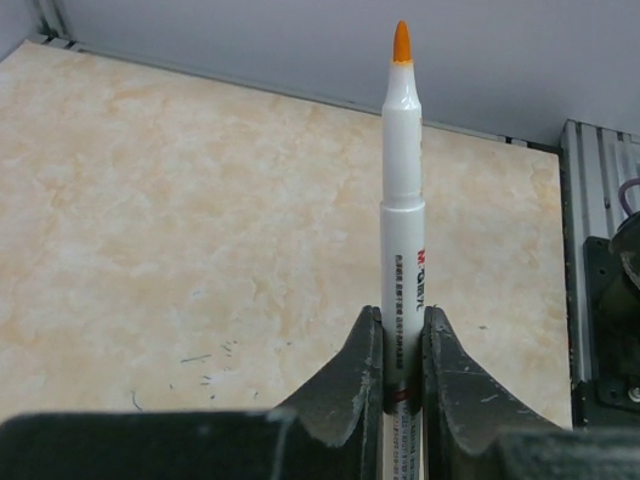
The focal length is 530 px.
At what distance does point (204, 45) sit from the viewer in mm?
765

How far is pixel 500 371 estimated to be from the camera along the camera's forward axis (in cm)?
45.6

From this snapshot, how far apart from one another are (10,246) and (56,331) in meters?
0.112

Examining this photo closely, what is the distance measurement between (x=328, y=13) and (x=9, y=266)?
45.1cm

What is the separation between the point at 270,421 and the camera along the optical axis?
0.040 meters

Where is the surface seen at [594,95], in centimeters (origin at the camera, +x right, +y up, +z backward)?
(35.9, 19.1, -64.5)

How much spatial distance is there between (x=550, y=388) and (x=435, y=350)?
15.78 inches

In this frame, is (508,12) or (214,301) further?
(508,12)

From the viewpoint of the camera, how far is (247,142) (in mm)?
637

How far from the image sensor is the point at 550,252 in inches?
21.41

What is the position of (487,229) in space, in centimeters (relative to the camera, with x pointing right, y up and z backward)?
(18.6, 1.2, -56.4)

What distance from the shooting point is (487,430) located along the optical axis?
67mm

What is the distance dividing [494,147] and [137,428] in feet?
2.196

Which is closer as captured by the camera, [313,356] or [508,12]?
[313,356]

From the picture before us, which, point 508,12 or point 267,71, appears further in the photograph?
point 267,71

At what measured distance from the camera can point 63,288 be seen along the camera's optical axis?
0.509m

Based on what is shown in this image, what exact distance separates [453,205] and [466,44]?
22.0cm

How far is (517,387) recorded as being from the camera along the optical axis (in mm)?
447

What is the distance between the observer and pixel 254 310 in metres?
0.496

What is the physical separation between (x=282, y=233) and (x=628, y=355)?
359 millimetres

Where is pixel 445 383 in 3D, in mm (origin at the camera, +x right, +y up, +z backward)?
(22, -25, -89)

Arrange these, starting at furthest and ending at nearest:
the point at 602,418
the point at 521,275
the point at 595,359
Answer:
the point at 521,275 → the point at 595,359 → the point at 602,418

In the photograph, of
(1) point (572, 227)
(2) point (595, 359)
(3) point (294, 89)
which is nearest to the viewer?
(2) point (595, 359)
